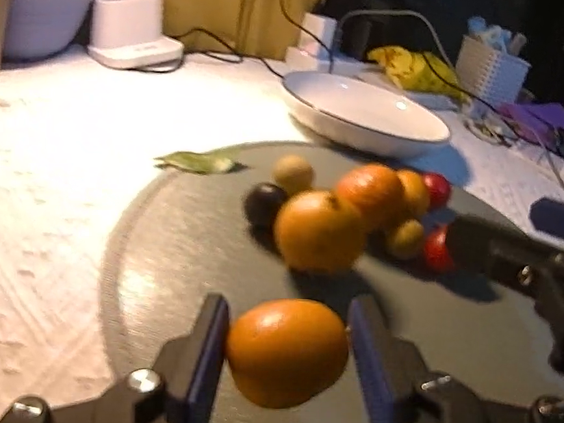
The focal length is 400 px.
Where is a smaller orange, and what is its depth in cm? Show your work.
Pixel: (373, 189)
Opposite edges: (354, 169), (398, 221)
Apparent size = √((398 - 354)² + (221 - 169)²) = 68 px
Real size ≈ 4.0 cm
Distance from the camera = focal length · real size / apparent size = 400 · 4.0 / 68 = 23.5 cm
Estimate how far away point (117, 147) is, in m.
0.26
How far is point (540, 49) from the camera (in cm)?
94.2
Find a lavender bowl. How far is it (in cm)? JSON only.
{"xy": [49, 10], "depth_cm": 31.4}
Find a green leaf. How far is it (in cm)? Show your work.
Pixel: (193, 162)
Opposite edges: (156, 163), (236, 162)
Apparent size = √((236 - 156)² + (163 - 162)²) = 80 px
Real size ≈ 5.3 cm
Distance from the camera = focal length · real size / apparent size = 400 · 5.3 / 80 = 26.5 cm
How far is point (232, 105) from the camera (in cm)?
36.9
